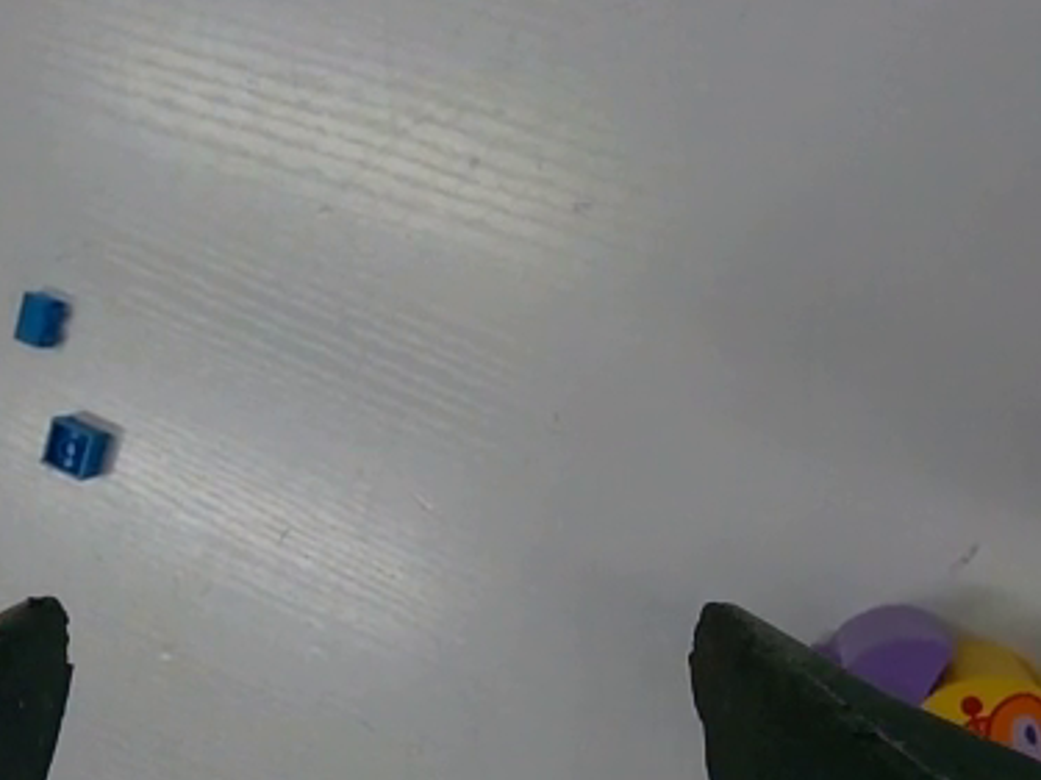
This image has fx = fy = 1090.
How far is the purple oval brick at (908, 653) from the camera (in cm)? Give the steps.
Actual size ~ 2.7 cm
Edges: (851, 622), (943, 673)
Apparent size = sqrt((943 - 851)**2 + (673 - 622)**2) = 105 px
Depth = focal length * actual size / apparent size = 1090 * 2.7 / 105 = 28.0 cm
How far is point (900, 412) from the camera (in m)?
0.276
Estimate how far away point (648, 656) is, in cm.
30.5
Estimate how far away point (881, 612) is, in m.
0.280
